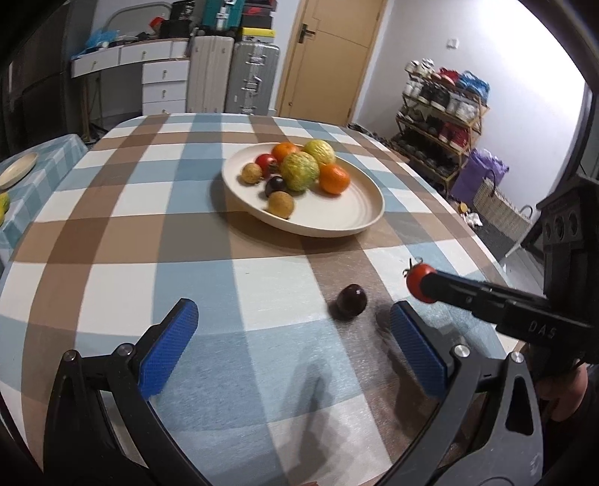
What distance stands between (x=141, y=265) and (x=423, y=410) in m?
0.253

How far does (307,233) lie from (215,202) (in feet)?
0.362

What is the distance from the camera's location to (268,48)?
4.125 feet

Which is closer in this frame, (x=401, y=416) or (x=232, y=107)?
(x=401, y=416)

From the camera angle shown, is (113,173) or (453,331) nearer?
(453,331)

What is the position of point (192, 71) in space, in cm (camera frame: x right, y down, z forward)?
(-71.3, -115.6, 121.6)

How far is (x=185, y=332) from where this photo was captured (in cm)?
9.3

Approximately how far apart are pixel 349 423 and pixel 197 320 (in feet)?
0.377

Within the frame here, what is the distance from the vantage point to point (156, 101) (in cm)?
126.7

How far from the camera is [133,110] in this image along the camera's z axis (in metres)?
1.511

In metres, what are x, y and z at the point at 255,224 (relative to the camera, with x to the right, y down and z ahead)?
(-0.038, -0.009, 0.228)

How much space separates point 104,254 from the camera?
6.08 inches

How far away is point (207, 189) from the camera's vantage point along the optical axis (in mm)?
255

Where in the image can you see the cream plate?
[359, 220]

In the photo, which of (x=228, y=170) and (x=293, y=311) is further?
(x=228, y=170)

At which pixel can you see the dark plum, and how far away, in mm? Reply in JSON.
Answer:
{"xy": [351, 300], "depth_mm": 161}

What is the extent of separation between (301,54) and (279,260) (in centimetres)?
238.0

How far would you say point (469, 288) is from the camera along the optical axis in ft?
0.386

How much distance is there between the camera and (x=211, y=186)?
0.860 feet
